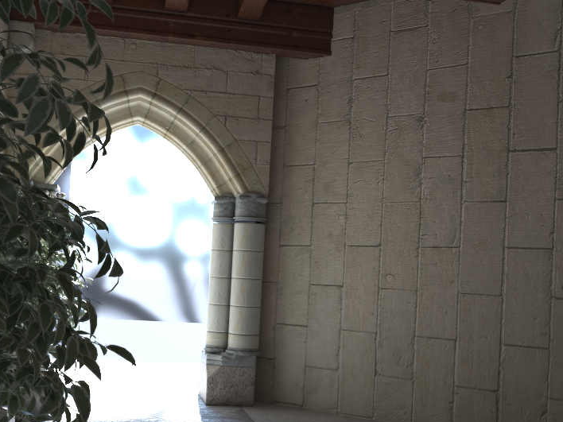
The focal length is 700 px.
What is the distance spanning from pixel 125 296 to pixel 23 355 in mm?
6370

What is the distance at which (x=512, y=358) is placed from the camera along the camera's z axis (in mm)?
4941

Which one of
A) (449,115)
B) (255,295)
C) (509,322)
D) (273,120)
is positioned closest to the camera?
(509,322)

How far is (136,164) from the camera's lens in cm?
755

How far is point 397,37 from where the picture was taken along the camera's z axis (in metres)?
5.72

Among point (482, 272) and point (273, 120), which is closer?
point (482, 272)

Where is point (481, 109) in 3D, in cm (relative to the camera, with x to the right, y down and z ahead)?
(144, -73, 529)

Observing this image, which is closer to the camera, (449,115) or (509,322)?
(509,322)

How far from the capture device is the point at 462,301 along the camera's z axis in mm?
5174

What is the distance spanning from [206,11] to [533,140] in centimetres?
270

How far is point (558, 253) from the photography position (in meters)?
4.88

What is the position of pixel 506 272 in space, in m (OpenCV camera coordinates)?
(1.58, 0.44, 5.04)

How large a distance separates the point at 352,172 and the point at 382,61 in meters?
0.89

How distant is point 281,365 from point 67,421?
4.55m

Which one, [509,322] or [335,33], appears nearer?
[509,322]

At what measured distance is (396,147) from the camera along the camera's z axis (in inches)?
221

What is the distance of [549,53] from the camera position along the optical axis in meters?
5.10

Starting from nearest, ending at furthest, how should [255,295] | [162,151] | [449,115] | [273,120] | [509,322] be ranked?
[509,322] → [449,115] → [255,295] → [273,120] → [162,151]

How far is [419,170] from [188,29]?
84.5 inches

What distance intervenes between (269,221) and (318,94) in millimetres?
1138

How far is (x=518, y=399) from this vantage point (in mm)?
4882

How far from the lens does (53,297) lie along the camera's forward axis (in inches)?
56.3

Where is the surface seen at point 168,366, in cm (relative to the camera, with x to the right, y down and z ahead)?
(-133, 182, 807)
